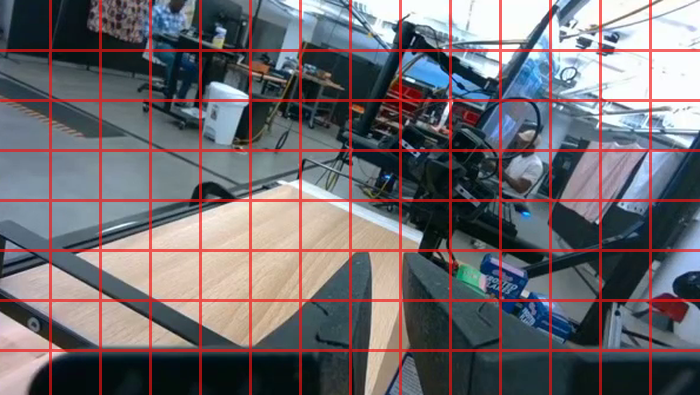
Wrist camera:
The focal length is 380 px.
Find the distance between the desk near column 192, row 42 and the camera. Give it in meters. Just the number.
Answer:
3.90
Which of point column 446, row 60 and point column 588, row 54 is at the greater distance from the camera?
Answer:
point column 588, row 54
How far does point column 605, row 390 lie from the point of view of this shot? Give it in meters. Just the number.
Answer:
0.04
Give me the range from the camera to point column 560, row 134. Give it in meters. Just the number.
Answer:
4.65
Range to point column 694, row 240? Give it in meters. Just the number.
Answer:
3.05
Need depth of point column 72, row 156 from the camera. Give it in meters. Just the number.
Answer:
2.62
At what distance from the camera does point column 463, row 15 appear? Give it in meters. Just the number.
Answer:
4.28
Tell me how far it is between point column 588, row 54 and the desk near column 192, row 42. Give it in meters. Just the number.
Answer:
4.24
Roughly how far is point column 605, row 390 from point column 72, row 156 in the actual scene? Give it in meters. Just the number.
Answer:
3.25
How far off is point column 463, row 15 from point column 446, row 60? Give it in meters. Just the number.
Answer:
3.56
